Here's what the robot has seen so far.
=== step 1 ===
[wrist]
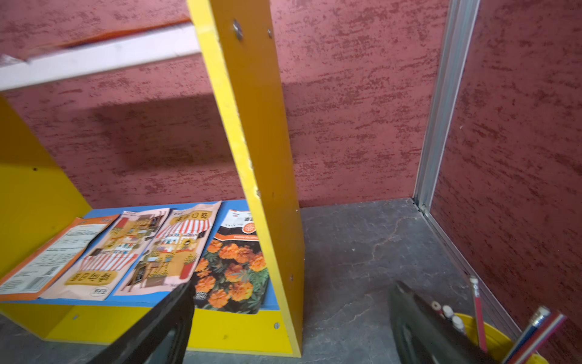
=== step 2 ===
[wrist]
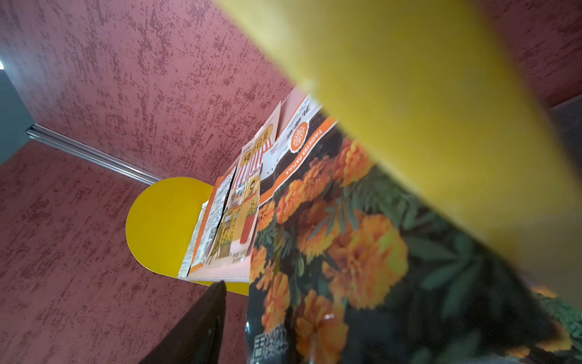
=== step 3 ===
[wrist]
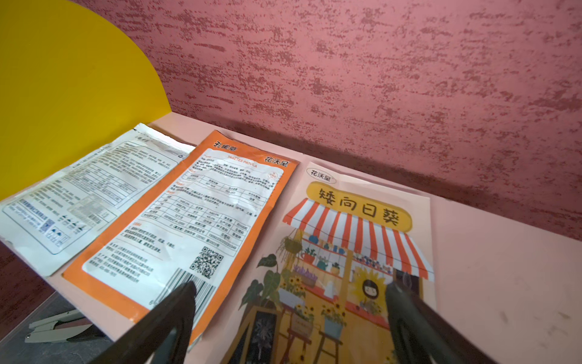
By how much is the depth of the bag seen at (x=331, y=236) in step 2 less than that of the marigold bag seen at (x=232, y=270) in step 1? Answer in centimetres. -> 19.8
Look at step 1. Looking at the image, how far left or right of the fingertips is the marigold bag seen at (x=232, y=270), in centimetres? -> left: 7.8
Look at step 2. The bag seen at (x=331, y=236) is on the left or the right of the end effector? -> right
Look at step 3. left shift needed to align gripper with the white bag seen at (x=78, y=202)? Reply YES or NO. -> YES
